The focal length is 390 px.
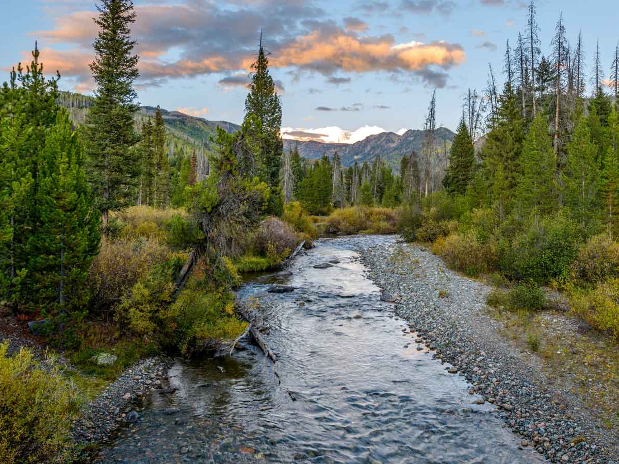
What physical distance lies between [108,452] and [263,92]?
1400 inches

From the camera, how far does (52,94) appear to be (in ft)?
62.4

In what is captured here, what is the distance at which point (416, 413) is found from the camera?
978cm

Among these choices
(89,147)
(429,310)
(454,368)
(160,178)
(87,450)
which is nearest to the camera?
(87,450)

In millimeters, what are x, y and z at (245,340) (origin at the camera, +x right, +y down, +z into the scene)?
(-2420, 4192, 15202)

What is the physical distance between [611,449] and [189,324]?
11920mm

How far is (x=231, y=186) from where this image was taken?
16.9m

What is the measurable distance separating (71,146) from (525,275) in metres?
20.3

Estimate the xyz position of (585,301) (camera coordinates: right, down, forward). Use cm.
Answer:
(1021, 256, 1339)

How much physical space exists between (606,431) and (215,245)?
14.3m

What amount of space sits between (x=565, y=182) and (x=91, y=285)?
101 ft

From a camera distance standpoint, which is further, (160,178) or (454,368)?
(160,178)

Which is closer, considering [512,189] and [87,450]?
[87,450]

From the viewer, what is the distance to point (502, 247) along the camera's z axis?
867 inches

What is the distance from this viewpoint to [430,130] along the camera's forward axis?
54.8 meters

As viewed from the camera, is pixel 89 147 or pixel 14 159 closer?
pixel 14 159

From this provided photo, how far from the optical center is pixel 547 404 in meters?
9.12

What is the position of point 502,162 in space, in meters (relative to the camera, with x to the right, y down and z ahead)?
(17.48, -6.28, 33.50)

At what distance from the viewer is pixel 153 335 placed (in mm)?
13413

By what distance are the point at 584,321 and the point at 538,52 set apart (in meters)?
29.0

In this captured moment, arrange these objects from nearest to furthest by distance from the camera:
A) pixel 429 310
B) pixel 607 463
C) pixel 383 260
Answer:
pixel 607 463
pixel 429 310
pixel 383 260

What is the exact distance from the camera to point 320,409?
10.2 meters

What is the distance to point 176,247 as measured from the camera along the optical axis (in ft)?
60.5
